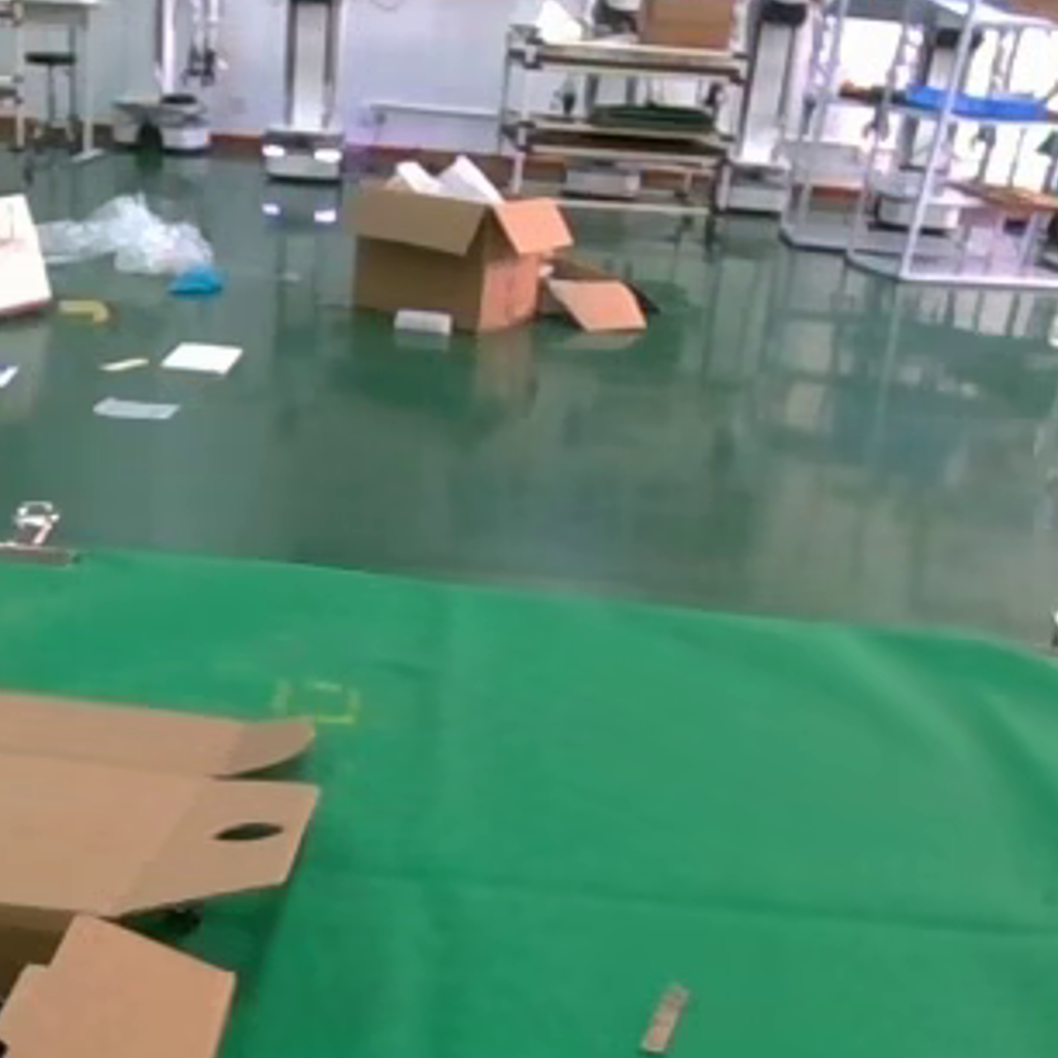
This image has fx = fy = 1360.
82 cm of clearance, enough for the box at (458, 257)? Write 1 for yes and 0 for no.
1
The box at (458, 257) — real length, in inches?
22.0 in
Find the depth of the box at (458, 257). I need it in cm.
401.7 cm
